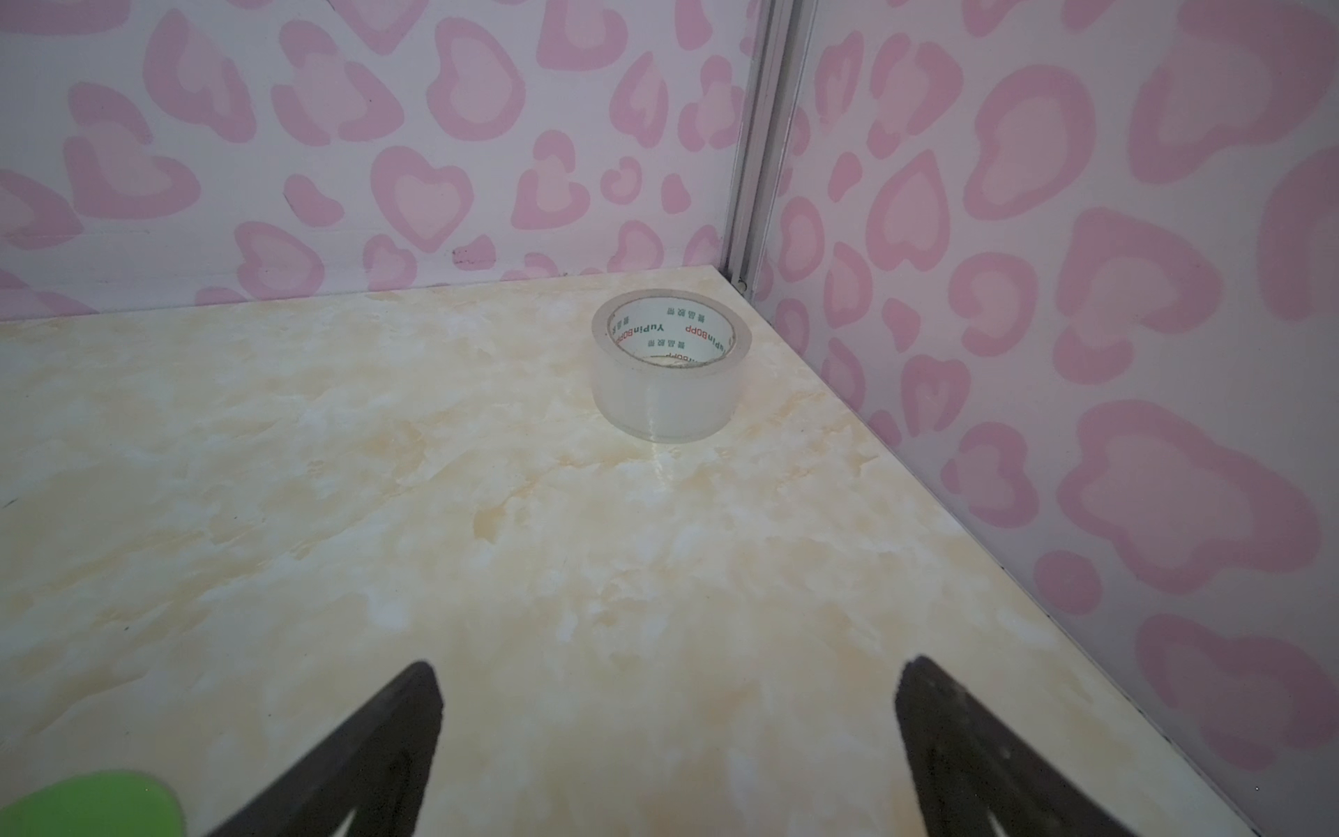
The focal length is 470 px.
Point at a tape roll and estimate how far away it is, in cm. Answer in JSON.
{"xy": [671, 341], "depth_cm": 33.8}
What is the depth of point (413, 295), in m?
0.376
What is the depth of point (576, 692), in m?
0.178
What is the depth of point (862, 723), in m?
0.180
